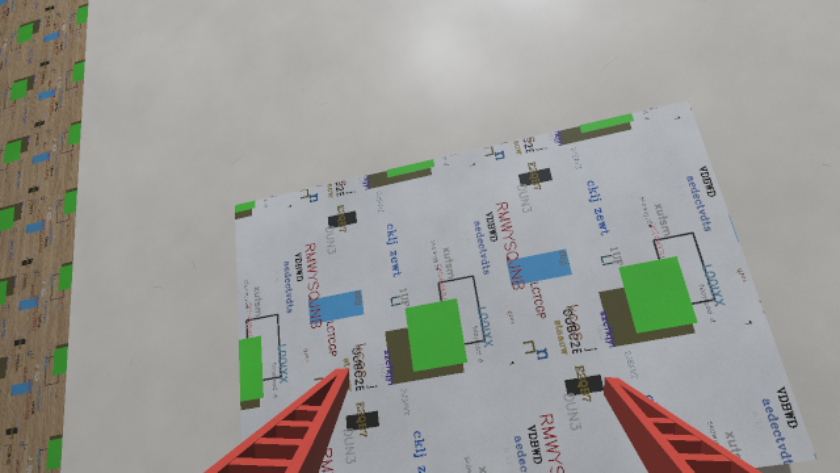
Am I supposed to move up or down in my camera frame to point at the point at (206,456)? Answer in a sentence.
Go down to aim at the point at (206,456).
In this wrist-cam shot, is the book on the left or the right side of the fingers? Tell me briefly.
Looks like right.
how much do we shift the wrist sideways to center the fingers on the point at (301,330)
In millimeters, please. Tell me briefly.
78 mm left or so.
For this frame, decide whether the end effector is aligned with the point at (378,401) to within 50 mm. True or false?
False.
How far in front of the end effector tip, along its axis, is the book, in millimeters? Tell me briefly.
107 mm or so.
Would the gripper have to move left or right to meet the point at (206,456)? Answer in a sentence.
Pretty sure it's left.
